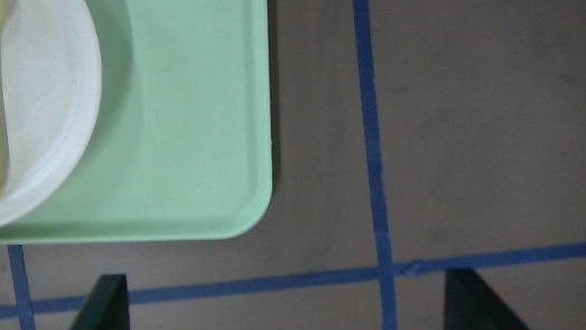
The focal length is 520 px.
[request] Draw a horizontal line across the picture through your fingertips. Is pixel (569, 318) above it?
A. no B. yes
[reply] A. no
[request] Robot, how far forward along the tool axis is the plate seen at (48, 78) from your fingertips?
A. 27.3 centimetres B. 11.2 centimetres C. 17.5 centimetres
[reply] C. 17.5 centimetres
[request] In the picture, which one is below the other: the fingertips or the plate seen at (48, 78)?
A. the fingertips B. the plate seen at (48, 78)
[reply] A. the fingertips
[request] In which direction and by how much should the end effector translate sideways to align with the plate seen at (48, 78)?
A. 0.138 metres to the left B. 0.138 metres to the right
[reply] A. 0.138 metres to the left
